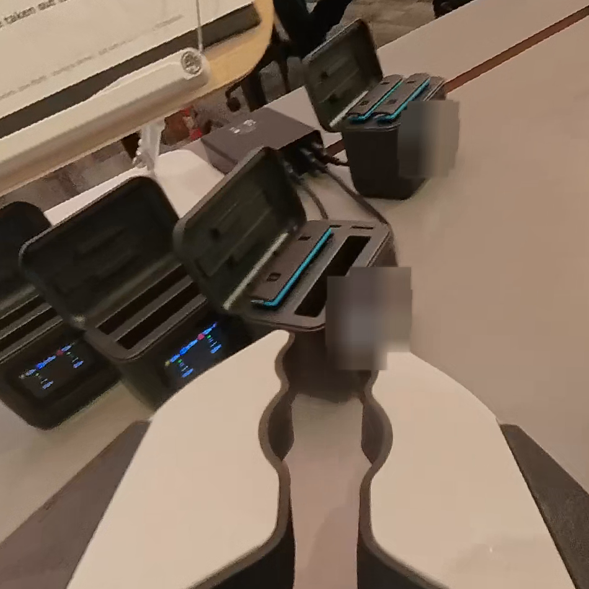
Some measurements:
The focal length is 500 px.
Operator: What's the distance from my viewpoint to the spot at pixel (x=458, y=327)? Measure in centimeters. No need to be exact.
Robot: Close to 24cm.
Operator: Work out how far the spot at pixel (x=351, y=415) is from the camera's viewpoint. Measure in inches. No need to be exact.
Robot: 9in, roughly.
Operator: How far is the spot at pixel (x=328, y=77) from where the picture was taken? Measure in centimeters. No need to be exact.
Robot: The camera is 35cm from the spot at pixel (x=328, y=77).
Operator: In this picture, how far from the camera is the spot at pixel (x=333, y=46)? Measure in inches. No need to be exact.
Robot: About 14in.
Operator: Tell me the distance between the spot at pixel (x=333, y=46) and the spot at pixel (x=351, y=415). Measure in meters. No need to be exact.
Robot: I get 0.25m.
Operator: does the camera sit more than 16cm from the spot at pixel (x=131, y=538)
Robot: no
